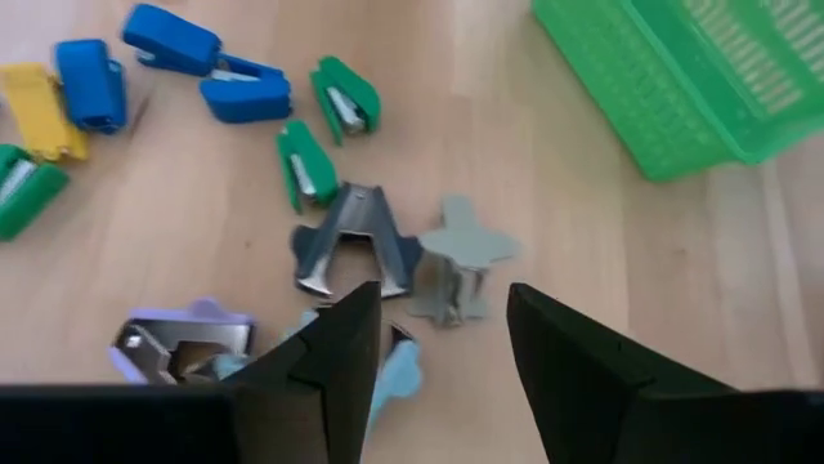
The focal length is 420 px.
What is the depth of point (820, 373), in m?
0.197
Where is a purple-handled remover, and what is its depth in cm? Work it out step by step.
Location: (156, 329)
Opposite edges: (110, 353), (252, 330)
Size in pixels = sqrt((252 - 110)^2 + (353 - 330)^2) = 144 px
True size ≈ 5.4 cm
Distance = focal length * true size / size in pixels = 420 * 5.4 / 144 = 15.8 cm
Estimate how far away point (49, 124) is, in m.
0.169
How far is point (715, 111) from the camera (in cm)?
23.2
